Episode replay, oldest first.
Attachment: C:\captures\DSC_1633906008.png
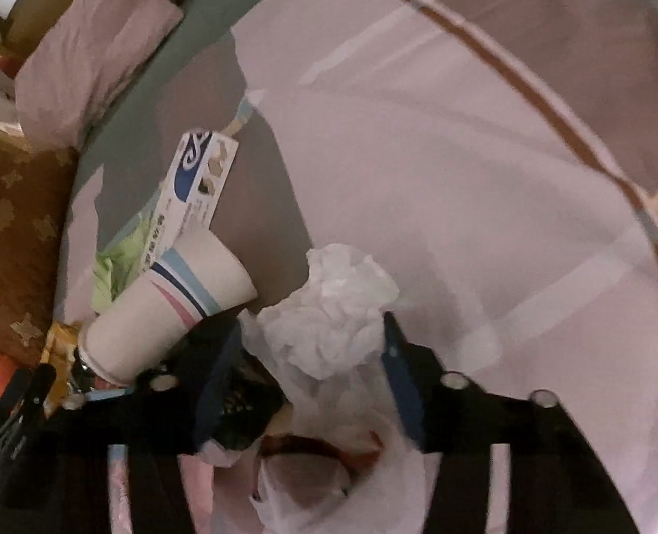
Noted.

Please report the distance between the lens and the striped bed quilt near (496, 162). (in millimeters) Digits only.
128
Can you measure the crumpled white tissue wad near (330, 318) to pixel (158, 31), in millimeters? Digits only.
619
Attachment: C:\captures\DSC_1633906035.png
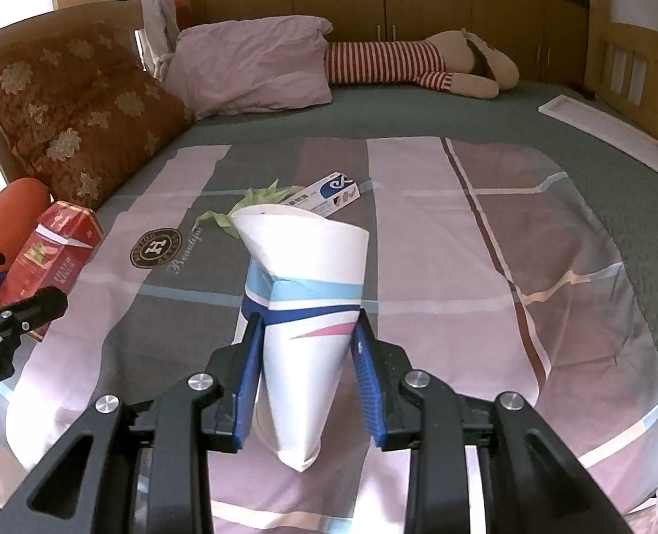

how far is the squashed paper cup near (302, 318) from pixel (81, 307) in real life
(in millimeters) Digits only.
373
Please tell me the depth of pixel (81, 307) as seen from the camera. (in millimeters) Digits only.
319
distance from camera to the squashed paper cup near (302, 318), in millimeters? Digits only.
106
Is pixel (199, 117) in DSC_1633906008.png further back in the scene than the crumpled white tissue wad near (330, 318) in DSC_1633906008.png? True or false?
true
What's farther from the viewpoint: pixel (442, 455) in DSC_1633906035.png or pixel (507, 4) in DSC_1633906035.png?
pixel (507, 4) in DSC_1633906035.png
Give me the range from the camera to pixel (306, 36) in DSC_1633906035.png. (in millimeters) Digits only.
790
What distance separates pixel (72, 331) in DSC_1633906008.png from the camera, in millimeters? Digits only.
232
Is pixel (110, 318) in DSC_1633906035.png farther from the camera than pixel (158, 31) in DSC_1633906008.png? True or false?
false
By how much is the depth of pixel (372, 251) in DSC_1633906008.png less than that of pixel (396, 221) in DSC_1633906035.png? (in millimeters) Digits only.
252
